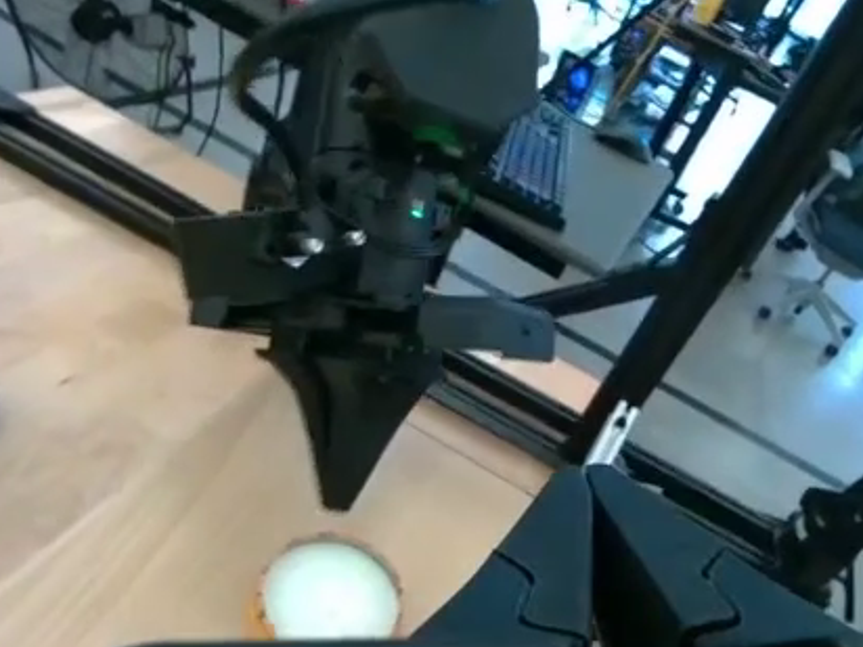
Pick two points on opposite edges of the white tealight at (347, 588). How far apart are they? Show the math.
Real span: about 5.5 cm
Edge pixels: (262, 590), (396, 587)
Span in pixels = sqrt((396 - 262)^2 + (590 - 587)^2) = 134 px
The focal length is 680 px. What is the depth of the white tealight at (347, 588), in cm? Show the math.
Depth = focal length * real span / span in pixels = 680 * 5.5 / 134 = 27.9 cm
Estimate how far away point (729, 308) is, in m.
3.407
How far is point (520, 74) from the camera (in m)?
0.244
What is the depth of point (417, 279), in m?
0.298
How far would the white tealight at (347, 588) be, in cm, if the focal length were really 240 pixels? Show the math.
Depth = focal length * real span / span in pixels = 240 * 5.5 / 134 = 9.9 cm
